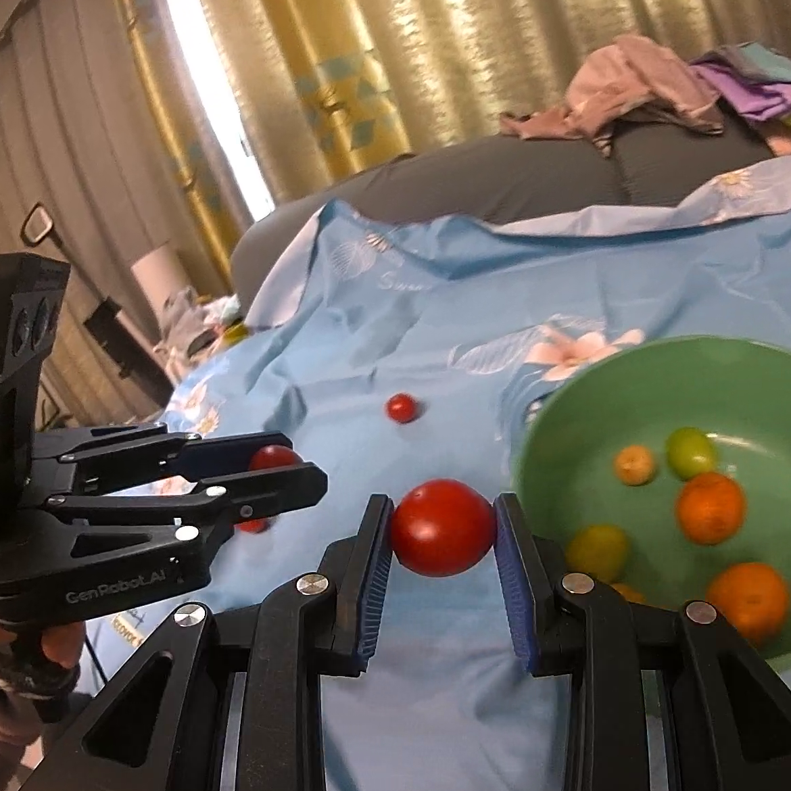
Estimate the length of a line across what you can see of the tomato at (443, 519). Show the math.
True size ≈ 2.8 cm
Endpoints: (443, 479), (443, 576)
Size in the image = 576 - 479 = 97 px
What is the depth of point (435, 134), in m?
0.91
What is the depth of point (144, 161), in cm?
96.7
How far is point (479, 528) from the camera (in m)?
0.11
